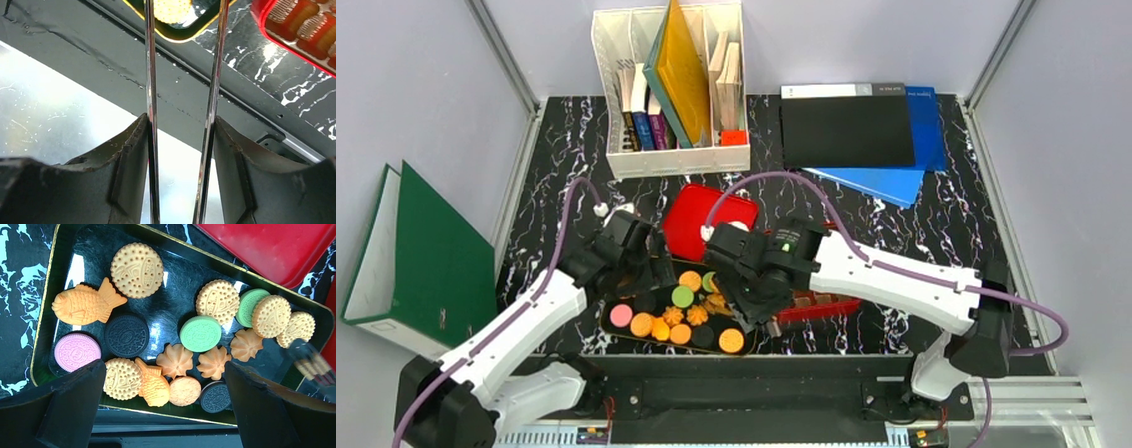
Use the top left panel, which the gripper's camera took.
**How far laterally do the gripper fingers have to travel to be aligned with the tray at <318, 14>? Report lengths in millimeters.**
right by 154 mm

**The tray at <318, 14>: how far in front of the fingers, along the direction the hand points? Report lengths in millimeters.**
145 mm

